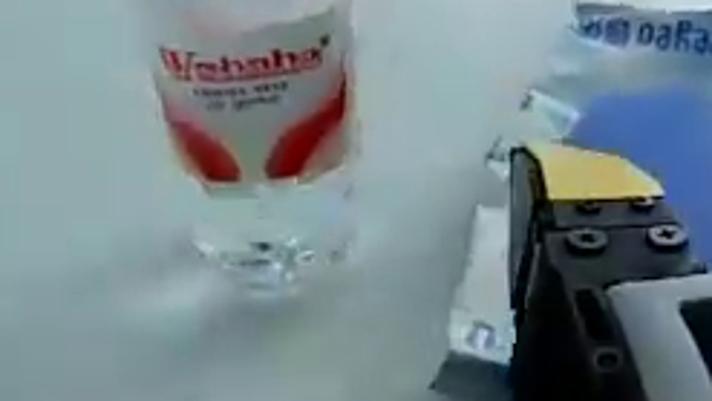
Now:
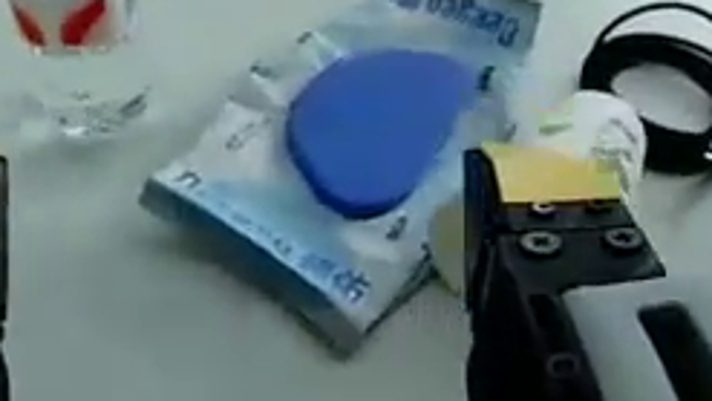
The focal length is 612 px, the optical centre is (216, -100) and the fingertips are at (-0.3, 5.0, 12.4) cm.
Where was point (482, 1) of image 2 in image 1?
[698, 21]
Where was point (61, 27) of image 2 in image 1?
[271, 151]
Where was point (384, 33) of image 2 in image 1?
[607, 78]
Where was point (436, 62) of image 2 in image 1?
[679, 99]
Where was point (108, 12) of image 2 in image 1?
[344, 117]
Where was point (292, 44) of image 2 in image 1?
[518, 113]
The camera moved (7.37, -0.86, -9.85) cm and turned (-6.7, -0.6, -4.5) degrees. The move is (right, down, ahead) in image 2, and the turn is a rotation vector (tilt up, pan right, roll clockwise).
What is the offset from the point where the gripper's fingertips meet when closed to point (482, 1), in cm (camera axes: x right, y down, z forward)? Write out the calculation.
Same point in image 1: (698, 21)
Lens distortion: too large to triangulate
Depth: about 32.0 cm
Right of the camera: about 15.1 cm
Down from the camera: about 5.7 cm
From the fingertips = (right, down, depth) - fingertips = (15.1, 5.7, 32.0) - (-0.3, 5.0, 12.4) = (15.4, 0.7, 19.6) cm
Would closing now pinch that exact spot? no
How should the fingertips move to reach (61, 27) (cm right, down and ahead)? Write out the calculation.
Same point in image 1: (271, 151)
Lens distortion: large, but it has little effect on this depth
Corrected for the turn = (271, 151) rotated by (6.7, 0.6, 4.5) degrees = (259, 75)
Shift in x = 259 - 61 = 198 px
Pixels from centre = 259 - 216 = 43 px
Depth = (focal length * move right - pixels from centre * move ahead) / shift = (612 * 7.37 - 43 * (-9.85)) / 198 = (4510.44 - (-423.55)) / 198 = 4933.99 / 198 = 24.9 cm
Right of the camera: about -6.5 cm
Down from the camera: about 5.4 cm
From the fingertips = (right, down, depth) - fingertips = (-6.5, 5.4, 24.9) - (-0.3, 5.0, 12.4) = (-6.2, 0.4, 12.5) cm
Would closing now pinch that exact spot? no
